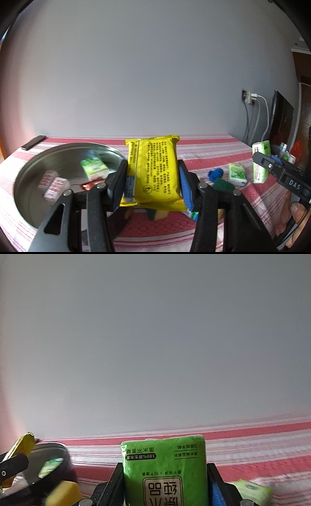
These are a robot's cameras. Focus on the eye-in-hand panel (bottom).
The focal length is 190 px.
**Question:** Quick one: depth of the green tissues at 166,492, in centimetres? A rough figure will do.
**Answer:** 9

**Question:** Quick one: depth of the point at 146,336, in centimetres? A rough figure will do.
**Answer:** 54

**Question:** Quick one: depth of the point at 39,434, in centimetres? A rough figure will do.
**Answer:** 70

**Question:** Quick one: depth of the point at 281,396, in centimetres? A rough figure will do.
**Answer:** 46

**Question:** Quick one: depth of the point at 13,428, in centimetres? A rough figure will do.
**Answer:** 75

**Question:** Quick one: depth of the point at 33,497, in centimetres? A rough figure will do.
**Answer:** 20

